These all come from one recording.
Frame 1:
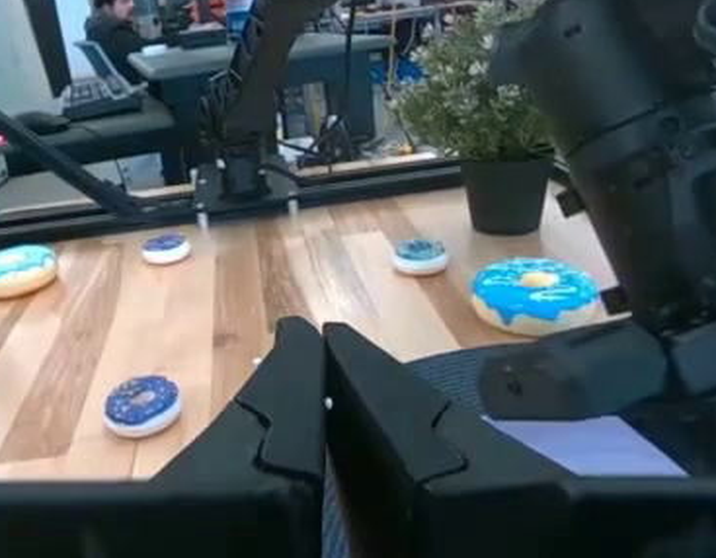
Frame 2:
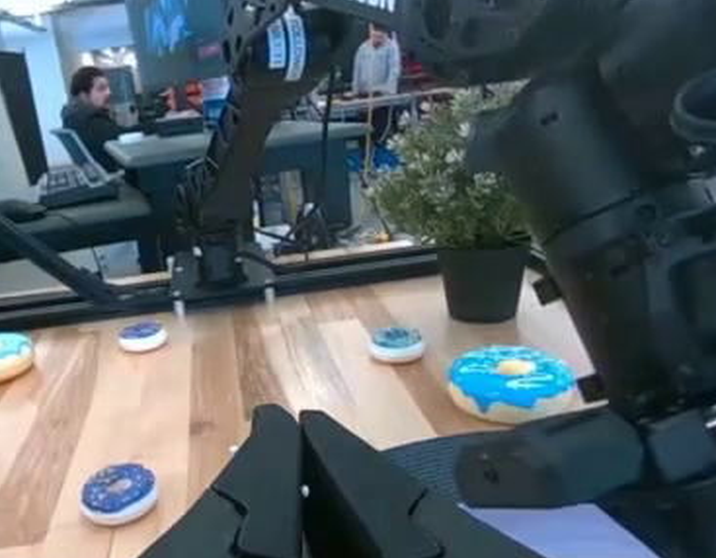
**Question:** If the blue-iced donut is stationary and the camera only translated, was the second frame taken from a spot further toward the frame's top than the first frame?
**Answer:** yes

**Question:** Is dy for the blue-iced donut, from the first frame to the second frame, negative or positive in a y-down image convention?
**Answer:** positive

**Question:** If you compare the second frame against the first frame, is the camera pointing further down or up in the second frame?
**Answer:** up

